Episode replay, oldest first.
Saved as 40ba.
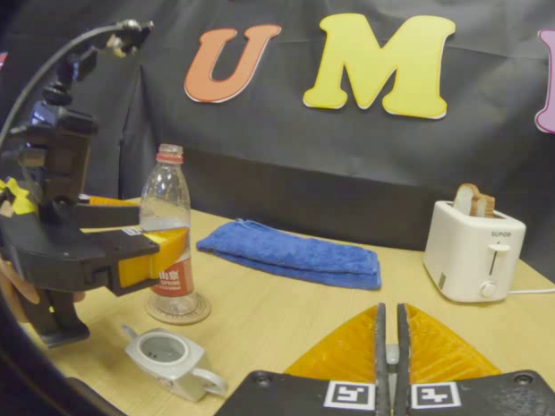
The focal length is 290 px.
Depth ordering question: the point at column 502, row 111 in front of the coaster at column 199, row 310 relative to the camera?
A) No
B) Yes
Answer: A
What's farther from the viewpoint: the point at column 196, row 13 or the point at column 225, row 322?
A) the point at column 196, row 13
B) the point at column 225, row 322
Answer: A
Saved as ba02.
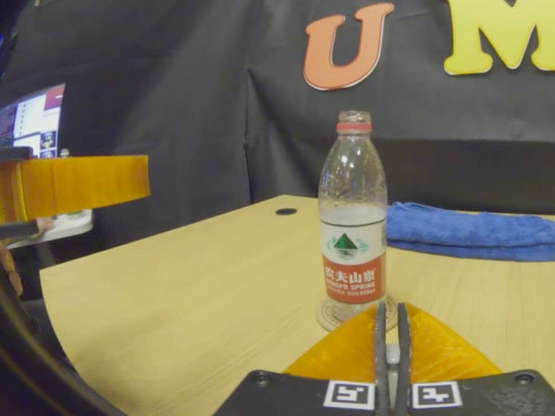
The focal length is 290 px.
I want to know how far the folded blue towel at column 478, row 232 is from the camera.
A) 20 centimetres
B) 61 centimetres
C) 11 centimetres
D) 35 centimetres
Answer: D
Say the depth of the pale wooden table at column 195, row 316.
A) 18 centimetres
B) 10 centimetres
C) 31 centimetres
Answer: C
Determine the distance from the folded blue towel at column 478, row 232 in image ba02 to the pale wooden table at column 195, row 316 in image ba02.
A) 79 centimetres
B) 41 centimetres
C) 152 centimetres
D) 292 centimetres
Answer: B
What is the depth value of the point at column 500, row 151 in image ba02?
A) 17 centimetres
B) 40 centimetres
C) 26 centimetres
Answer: B
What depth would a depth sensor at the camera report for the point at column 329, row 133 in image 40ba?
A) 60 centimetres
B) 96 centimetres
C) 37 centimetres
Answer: A
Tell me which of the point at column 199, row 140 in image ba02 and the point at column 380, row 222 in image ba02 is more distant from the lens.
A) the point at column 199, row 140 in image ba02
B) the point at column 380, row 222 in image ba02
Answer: A
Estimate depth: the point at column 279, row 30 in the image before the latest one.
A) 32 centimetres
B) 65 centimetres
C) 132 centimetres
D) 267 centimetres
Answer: B
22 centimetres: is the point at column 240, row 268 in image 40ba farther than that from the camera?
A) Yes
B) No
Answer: A
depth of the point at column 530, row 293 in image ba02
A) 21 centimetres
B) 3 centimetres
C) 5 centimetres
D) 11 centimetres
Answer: A
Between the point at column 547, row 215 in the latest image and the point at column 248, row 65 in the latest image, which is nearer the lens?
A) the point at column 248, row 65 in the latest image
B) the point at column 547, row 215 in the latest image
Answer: B
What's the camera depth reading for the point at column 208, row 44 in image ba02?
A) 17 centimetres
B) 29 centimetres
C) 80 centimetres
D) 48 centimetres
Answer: C
